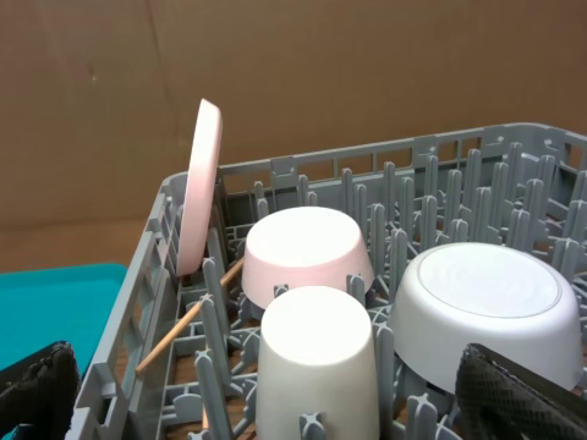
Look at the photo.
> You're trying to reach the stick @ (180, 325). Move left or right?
left
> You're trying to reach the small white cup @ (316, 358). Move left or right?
right
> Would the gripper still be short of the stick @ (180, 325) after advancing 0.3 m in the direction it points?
nope
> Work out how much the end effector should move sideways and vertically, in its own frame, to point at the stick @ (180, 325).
left: 0.065 m, down: 0.126 m
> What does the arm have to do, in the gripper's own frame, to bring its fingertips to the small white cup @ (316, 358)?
right: 0.023 m, down: 0.065 m, forward: 0.069 m
